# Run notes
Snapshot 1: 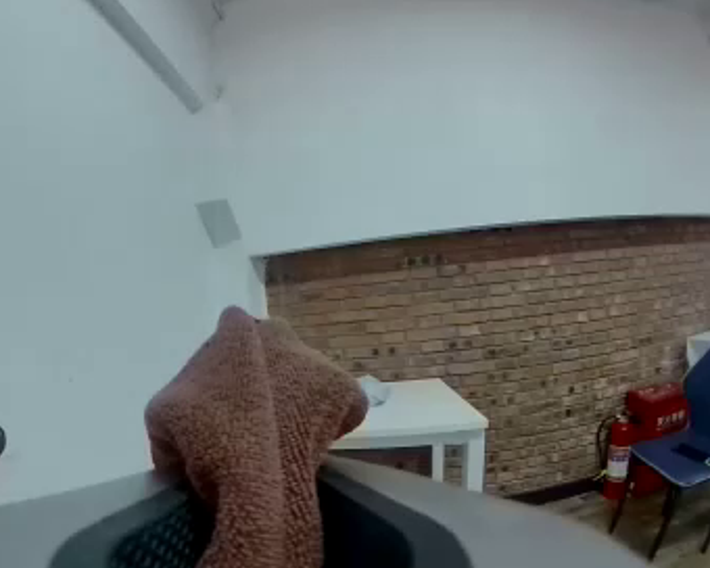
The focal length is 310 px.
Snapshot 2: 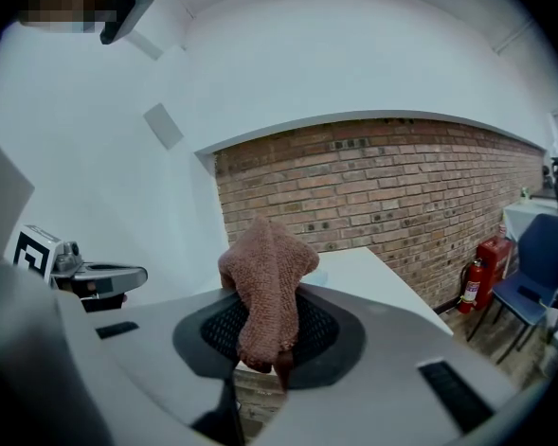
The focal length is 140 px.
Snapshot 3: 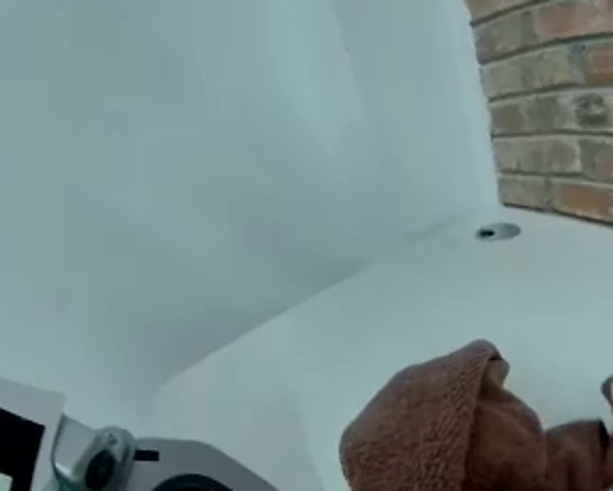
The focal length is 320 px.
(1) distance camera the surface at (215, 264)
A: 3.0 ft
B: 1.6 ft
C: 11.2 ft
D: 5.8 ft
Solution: B
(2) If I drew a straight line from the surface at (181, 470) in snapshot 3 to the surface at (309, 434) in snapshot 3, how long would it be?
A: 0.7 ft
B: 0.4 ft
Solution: B
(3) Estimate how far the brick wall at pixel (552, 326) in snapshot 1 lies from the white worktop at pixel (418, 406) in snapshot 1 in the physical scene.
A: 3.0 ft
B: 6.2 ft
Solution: A
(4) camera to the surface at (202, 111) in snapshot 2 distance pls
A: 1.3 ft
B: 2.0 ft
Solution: B
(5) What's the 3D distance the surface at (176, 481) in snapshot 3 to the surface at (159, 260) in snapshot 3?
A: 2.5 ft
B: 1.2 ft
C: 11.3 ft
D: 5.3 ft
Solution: B
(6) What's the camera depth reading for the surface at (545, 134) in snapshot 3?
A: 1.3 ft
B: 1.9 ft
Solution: A
